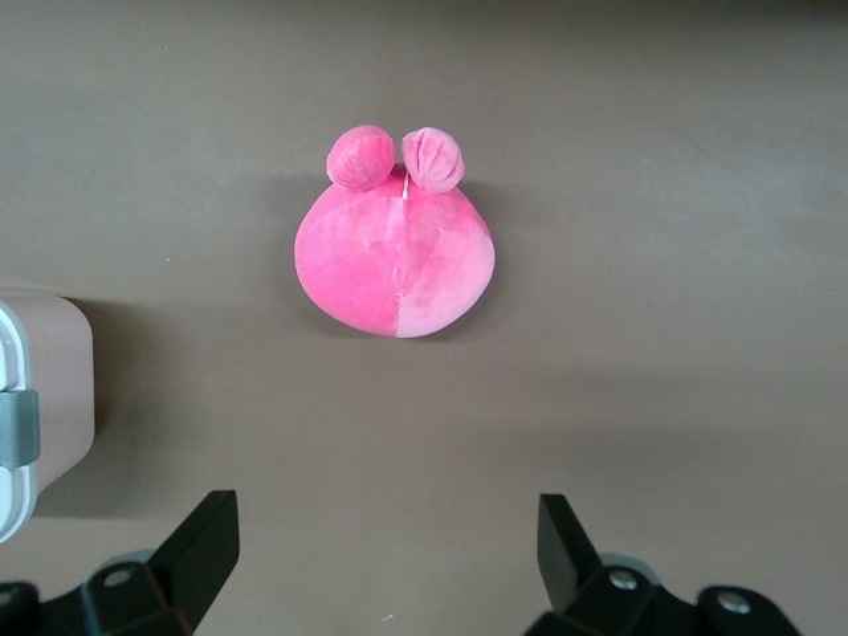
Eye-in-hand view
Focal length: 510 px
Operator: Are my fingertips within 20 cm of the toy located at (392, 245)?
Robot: no
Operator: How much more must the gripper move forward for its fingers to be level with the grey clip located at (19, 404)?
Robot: 0.262 m
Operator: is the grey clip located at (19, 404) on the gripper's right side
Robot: no
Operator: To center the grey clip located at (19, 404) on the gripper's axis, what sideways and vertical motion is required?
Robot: left by 0.329 m and down by 0.041 m
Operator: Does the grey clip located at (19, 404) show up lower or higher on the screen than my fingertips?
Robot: higher
